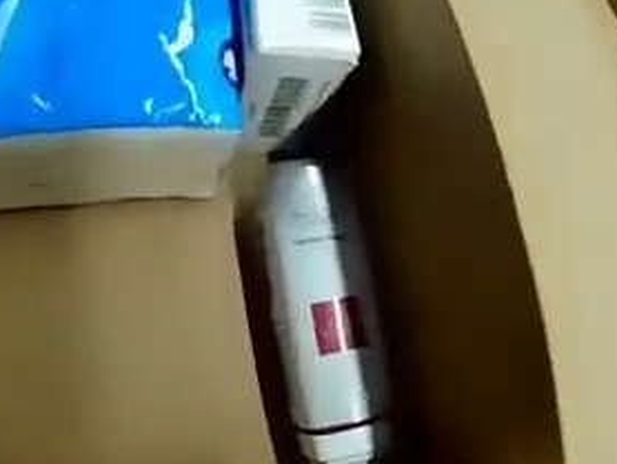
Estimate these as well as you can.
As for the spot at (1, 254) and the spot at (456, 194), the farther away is the spot at (1, 254).
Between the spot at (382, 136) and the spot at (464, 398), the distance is 0.072m.
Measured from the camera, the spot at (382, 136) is 0.127m away.
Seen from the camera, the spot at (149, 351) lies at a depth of 0.141m.
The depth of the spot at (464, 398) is 0.101m.
